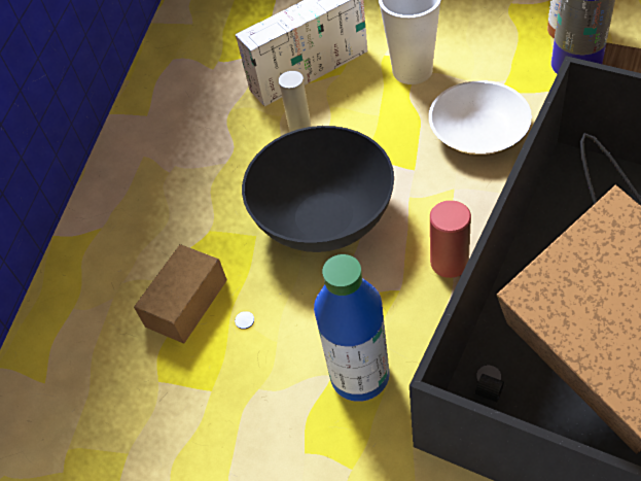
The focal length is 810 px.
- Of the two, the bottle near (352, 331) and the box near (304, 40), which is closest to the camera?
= bottle
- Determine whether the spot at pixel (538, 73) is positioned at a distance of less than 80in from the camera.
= Yes.
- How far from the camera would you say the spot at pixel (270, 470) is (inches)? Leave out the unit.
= 28.3
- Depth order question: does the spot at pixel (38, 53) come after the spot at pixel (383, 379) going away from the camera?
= Yes.
